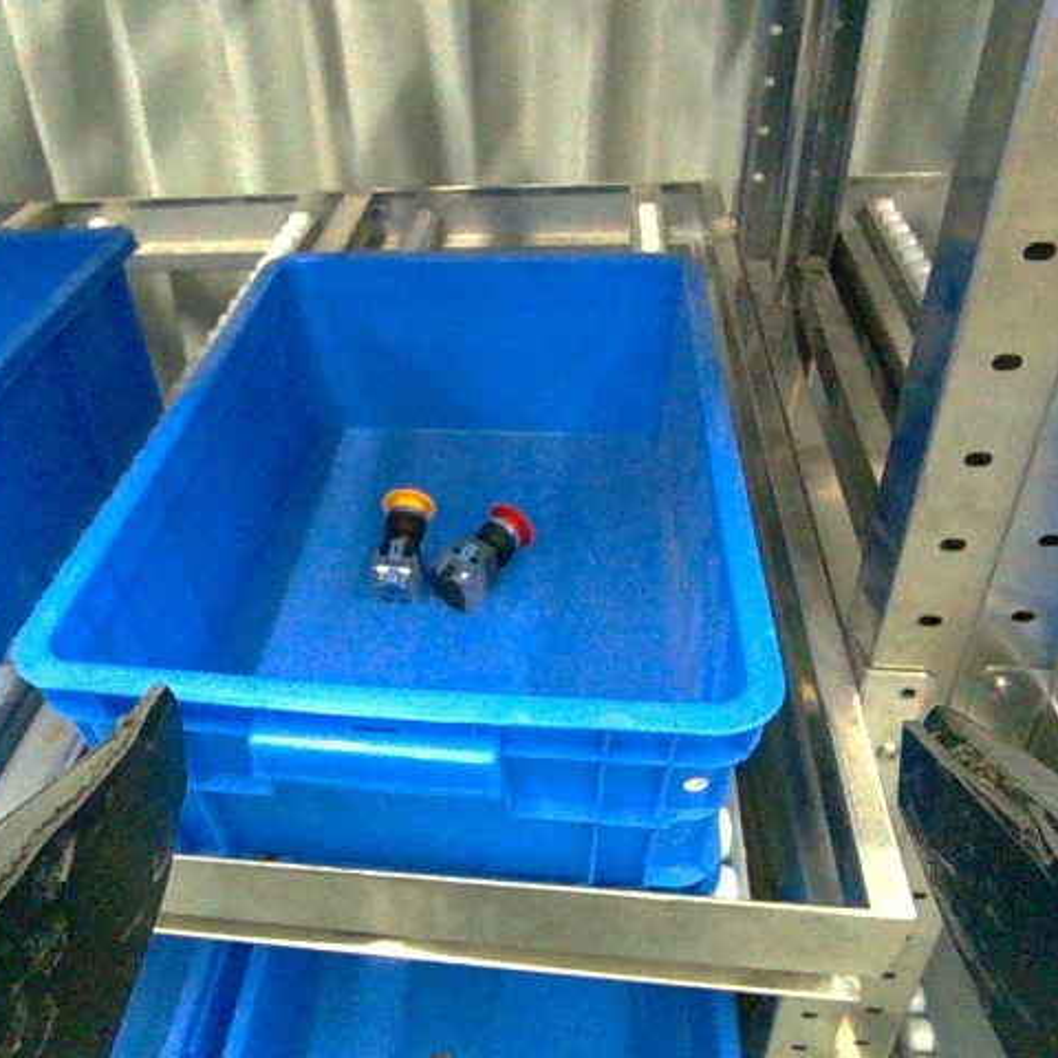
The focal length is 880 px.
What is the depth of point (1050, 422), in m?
0.362
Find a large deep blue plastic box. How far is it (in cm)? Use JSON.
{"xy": [556, 737], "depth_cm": 34.4}
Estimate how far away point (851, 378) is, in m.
0.803
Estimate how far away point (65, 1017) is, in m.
0.077
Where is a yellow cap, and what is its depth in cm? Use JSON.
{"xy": [417, 501], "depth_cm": 64.7}
